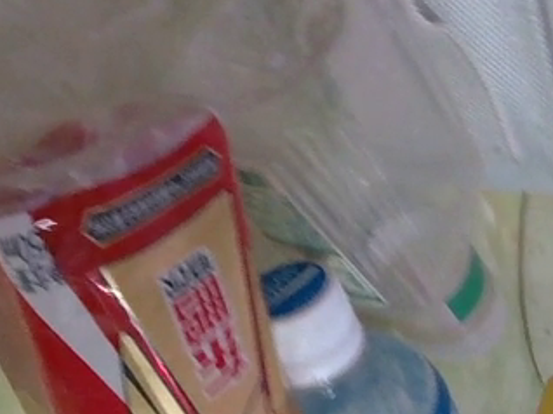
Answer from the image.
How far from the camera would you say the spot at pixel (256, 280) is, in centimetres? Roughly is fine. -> About 15 cm.
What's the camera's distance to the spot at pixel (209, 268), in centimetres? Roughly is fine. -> About 13 cm.
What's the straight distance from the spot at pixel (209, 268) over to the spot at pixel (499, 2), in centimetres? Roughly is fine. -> About 12 cm.
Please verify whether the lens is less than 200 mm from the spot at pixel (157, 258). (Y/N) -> Y.
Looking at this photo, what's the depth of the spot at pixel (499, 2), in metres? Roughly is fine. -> About 0.19 m.
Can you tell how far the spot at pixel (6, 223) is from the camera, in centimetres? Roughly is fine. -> About 11 cm.
